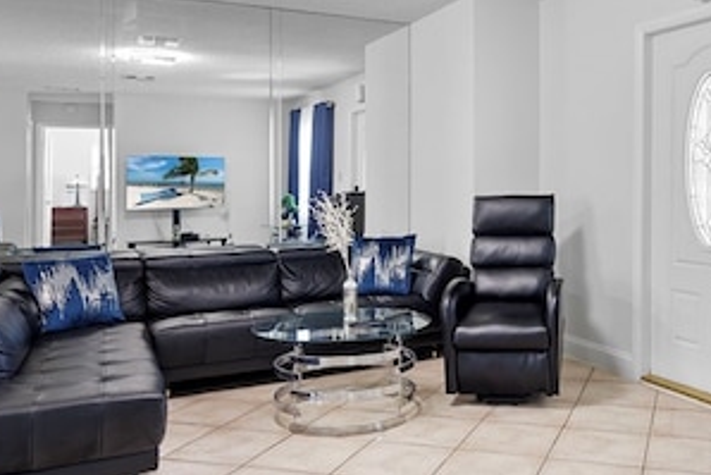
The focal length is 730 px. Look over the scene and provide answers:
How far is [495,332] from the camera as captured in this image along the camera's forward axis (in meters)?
3.78

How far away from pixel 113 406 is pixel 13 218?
8.87 ft

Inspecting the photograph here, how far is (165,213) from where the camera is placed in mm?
5318

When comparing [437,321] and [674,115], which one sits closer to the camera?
[674,115]

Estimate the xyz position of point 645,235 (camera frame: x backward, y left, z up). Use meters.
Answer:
(-4.14, -1.73, 0.02)

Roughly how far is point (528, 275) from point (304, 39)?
8.27 feet

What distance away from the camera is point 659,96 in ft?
13.3

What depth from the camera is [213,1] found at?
5.21 meters

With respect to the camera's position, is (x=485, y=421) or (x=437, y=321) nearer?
(x=485, y=421)

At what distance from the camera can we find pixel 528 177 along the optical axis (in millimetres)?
5022

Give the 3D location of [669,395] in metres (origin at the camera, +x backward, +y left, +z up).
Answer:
(-3.91, -1.76, -0.88)

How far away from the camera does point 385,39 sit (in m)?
5.69

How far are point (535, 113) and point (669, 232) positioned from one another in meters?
1.41

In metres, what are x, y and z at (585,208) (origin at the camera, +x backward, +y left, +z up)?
(-4.66, -1.53, 0.19)

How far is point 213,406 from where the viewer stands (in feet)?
13.5

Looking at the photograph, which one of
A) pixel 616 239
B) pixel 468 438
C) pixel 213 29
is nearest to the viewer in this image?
pixel 468 438

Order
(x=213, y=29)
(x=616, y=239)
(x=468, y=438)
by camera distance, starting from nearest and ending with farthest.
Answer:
(x=468, y=438), (x=616, y=239), (x=213, y=29)

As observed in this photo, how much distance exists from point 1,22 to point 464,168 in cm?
309

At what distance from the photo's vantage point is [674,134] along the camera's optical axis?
396 centimetres

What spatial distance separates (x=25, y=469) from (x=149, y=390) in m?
0.45

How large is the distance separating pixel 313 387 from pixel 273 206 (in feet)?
5.32

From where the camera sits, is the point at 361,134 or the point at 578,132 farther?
the point at 361,134

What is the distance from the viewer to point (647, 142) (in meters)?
4.11
